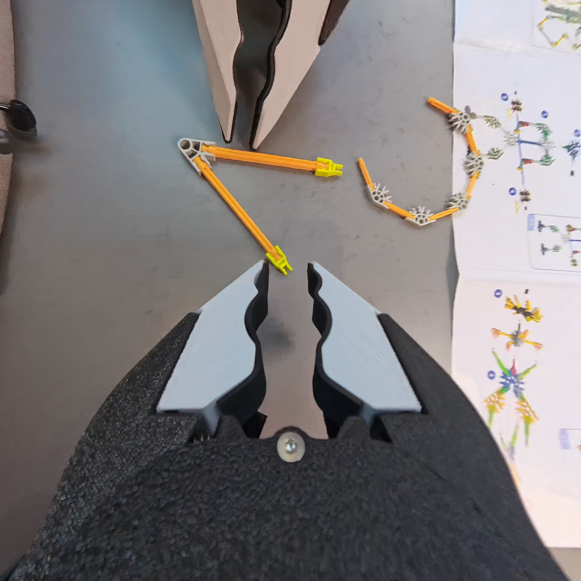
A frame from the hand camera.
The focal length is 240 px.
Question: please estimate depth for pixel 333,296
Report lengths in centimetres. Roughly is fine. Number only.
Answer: 11

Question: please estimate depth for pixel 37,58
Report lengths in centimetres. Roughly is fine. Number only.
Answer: 16

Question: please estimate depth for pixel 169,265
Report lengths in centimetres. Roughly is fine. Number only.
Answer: 16

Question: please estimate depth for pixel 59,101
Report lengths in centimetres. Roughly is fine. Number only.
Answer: 16

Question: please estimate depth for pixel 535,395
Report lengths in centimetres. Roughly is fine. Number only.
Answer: 19

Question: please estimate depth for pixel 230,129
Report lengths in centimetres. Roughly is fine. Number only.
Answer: 15

